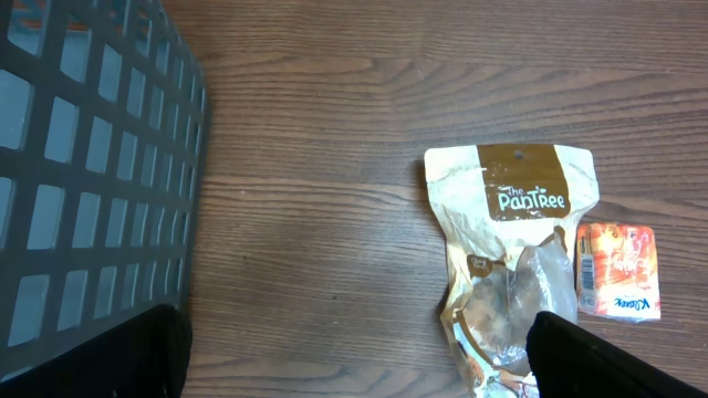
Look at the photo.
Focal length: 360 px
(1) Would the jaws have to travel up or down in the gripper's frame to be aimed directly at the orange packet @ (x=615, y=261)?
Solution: Down.
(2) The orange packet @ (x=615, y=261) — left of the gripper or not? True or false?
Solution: False.
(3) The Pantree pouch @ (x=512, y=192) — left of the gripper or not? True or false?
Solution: False.
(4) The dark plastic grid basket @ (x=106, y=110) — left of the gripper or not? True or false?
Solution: True.
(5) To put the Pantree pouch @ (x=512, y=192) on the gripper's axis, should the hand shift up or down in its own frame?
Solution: Down.
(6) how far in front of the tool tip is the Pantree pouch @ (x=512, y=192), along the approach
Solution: Approx. 18.4 cm.
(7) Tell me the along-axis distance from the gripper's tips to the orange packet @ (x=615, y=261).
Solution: Approx. 16.9 cm.
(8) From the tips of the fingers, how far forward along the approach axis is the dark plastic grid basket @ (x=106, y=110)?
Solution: Approx. 10.7 cm.
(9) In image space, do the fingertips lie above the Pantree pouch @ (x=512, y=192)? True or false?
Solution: False.
